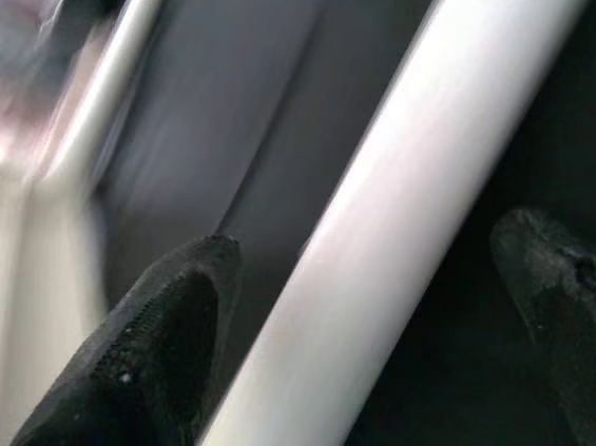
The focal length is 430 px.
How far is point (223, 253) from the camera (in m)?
0.089
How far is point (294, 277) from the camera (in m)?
0.110
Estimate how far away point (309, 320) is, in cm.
10.3
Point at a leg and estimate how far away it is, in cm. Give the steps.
Pixel: (422, 182)
Edge pixels: (352, 161), (462, 221)
Size in the image = √((462 - 352)² + (221 - 161)²) = 125 px
Physical size ≈ 3.1 cm
Depth = focal length · physical size / size in the image = 430 · 3.1 / 125 = 10.7 cm
